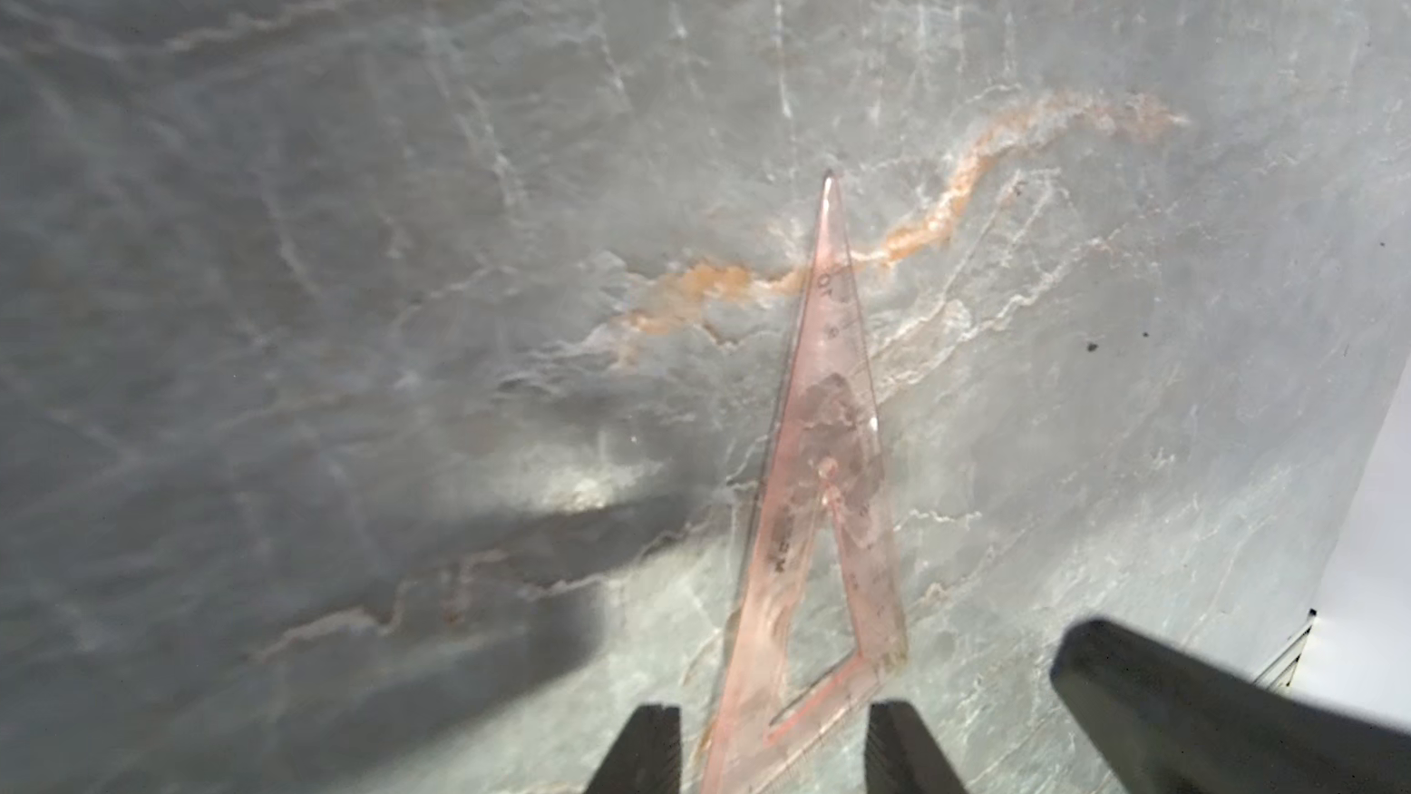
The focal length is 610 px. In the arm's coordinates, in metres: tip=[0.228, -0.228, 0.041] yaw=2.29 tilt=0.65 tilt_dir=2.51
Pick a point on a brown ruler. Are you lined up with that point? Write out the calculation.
Brown ruler: pixel (824, 466)
Going straight down, the gripper lands at: (679, 638)
Gap right in the image ≈ 0.035 m
Gap up in the image ≈ 0.024 m
Image right, in the arm's axes = (cos(yaw), sin(yaw)) = (cos(2.29), sin(2.29)) = (-0.659, 0.752)
Image up, in the arm's axes = (-sin(yaw), cos(yaw)) = (-0.752, -0.659)
Move = gap right × image right + gap up × image up = 0.035 × (-0.659, 0.752) + 0.024 × (-0.752, -0.659) = (-0.041, 0.011) m
New position = tip + move = (0.228, -0.228) + (-0.041, 0.011) = (0.187, -0.217) m
Length of the move = √((-0.041)² + 0.011²) = 0.042 m
Lined up (within 0.02 m)? 0.042 ≥ 0.02, so no
